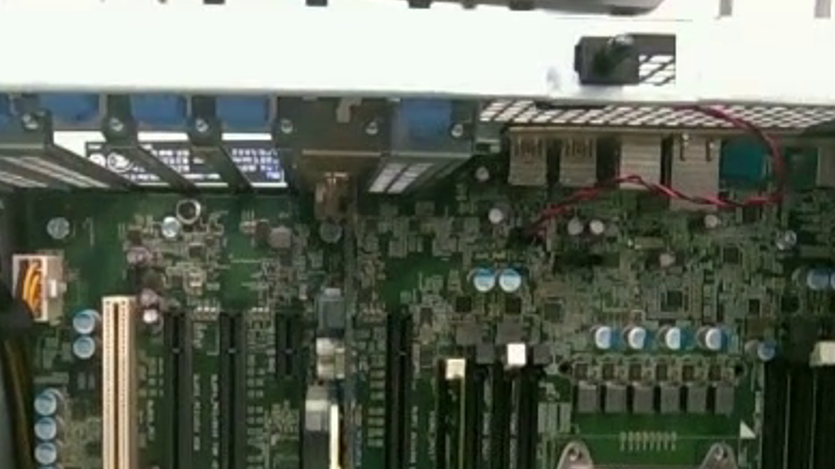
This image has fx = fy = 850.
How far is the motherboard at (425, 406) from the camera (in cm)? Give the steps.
Physical size ≈ 27.3 cm
Endpoints: (38, 389), (765, 421)
Apparent size = √((765 − 38)² + (421 − 389)²) = 728 px
Distance = focal length × physical size / apparent size = 850 × 27.3 / 728 = 31.9 cm
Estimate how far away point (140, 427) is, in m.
0.314
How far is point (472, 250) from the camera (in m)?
0.315
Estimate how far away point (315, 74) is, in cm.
16.2
